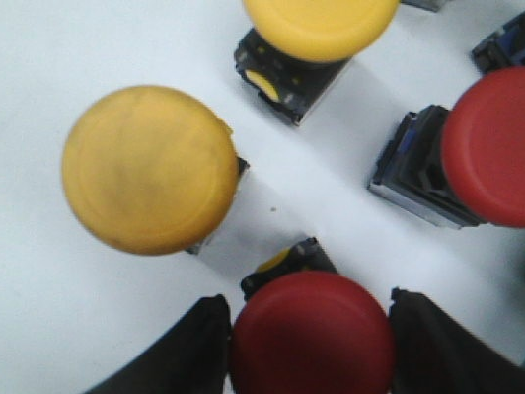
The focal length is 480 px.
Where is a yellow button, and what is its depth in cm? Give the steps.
Pixel: (151, 162)
Opposite edges: (62, 170), (237, 170)
Apparent size = 237 − 62 = 175 px
True size ≈ 3.7 cm
Depth = focal length × true size ÷ apparent size = 480 × 3.7 ÷ 175 = 10.1 cm
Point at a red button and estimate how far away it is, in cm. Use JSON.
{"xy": [521, 143], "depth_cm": 11.3}
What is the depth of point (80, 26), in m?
0.18
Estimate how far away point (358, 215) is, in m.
0.19
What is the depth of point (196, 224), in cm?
10.7
